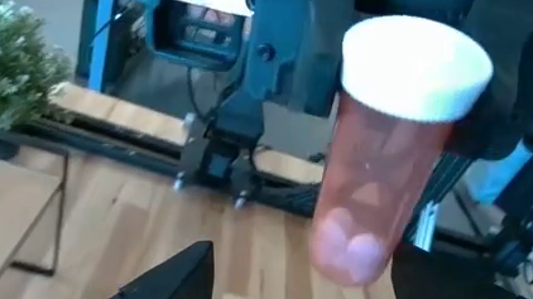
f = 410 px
The distance from the gripper fingertips to the white cap at pixel (x=416, y=66) is what? Give it in cm. Round it.
=> 6
